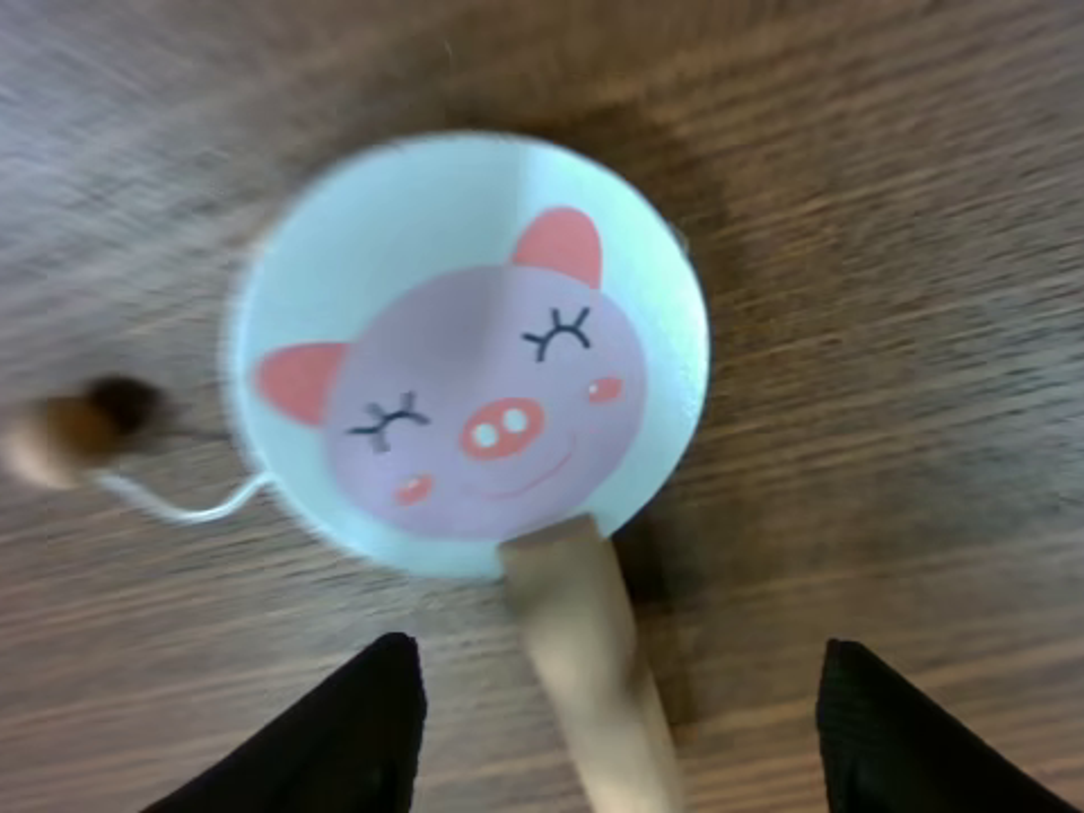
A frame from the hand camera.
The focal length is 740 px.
**Question:** Find the true width of the round pig-face disc at (468, 342).
[1] 9.1 centimetres
[2] 16.8 centimetres
[3] 2.6 centimetres
[4] 4.9 centimetres
**Answer:** 4

**Question:** Estimate the distance from the camera to the round pig-face disc at (468, 342).
[1] 4.8 centimetres
[2] 7.6 centimetres
**Answer:** 2

